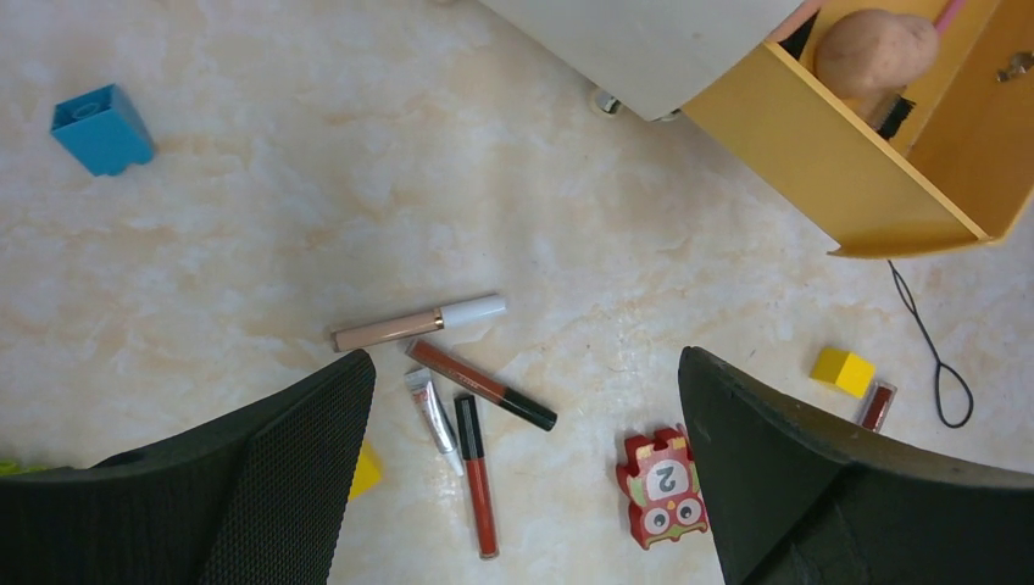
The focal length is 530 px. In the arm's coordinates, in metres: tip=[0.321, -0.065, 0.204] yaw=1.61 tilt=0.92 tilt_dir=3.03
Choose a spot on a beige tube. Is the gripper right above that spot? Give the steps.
Beige tube: at (396, 326)
Spot straight below the gripper: (468, 332)
Error right in the image ≈ -0.044 m
Error up in the image ≈ 0.005 m
Image right, in the arm's axes = (cos(yaw), sin(yaw)) = (cos(1.61), sin(1.61)) = (-0.039, 0.999)
Image up, in the arm's axes = (-sin(yaw), cos(yaw)) = (-0.999, -0.039)
Move = error right · image right + error up · image up = -0.044 · (-0.039, 0.999) + 0.005 · (-0.999, -0.039) = (-0.003, -0.044) m
Target = tip + move = (0.321, -0.065) + (-0.003, -0.044) = (0.318, -0.109) m
Distance to move = √((-0.003)² + (-0.044)²) = 0.044 m
Lined up (within 0.02 m)? 0.044 ≥ 0.02, so no
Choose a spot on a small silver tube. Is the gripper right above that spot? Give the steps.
Small silver tube: at (418, 378)
Spot straight below the gripper: (468, 332)
Error right in the image ≈ -0.031 m
Error up in the image ≈ -0.028 m
Image right, in the arm's axes = (cos(yaw), sin(yaw)) = (cos(1.61), sin(1.61)) = (-0.039, 0.999)
Image up, in the arm's axes = (-sin(yaw), cos(yaw)) = (-0.999, -0.039)
Move = error right · image right + error up · image up = -0.031 · (-0.039, 0.999) + (-0.028) · (-0.999, -0.039) = (0.029, -0.030) m
Target = tip + move = (0.321, -0.065) + (0.029, -0.030) = (0.350, -0.095) m
Distance to move = √(0.029² + (-0.030)²) = 0.042 m
Lined up (within 0.02 m)? 0.042 ≥ 0.02, so no
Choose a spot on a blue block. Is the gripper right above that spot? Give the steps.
Blue block: at (98, 128)
Spot straight below the gripper: (468, 332)
Error right in the image ≈ -0.193 m
Error up in the image ≈ 0.107 m
Image right, in the arm's axes = (cos(yaw), sin(yaw)) = (cos(1.61), sin(1.61)) = (-0.039, 0.999)
Image up, in the arm's axes = (-sin(yaw), cos(yaw)) = (-0.999, -0.039)
Move = error right · image right + error up · image up = -0.193 · (-0.039, 0.999) + 0.107 · (-0.999, -0.039) = (-0.099, -0.197) m
Target = tip + move = (0.321, -0.065) + (-0.099, -0.197) = (0.222, -0.262) m
Distance to move = √((-0.099)² + (-0.197)²) = 0.220 m
Lined up (within 0.02 m)? 0.220 ≥ 0.02, so no
